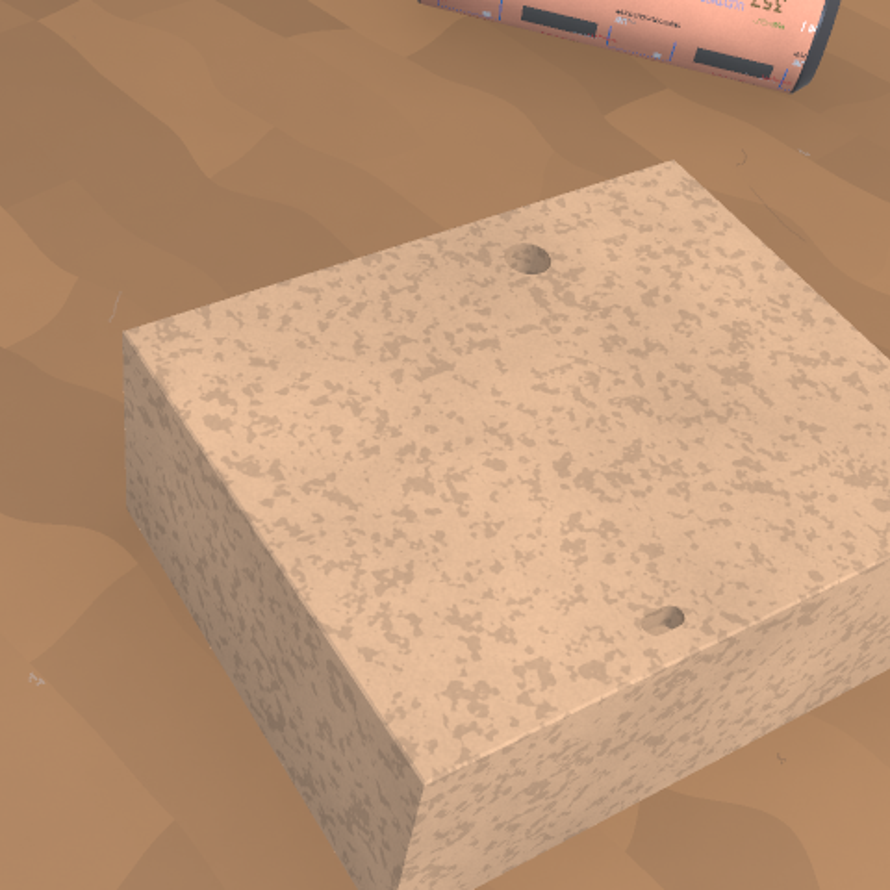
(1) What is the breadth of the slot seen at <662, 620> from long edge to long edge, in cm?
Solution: 0.5cm.
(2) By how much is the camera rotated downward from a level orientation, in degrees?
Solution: 47 deg.
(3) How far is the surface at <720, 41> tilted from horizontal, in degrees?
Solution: 83 deg.
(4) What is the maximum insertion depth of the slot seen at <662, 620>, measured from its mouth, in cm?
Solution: 0.6cm.
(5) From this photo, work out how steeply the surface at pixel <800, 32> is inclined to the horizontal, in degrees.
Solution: 77 deg.
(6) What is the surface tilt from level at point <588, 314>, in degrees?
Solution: 0 deg.
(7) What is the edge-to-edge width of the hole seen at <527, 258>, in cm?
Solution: 1.1cm.
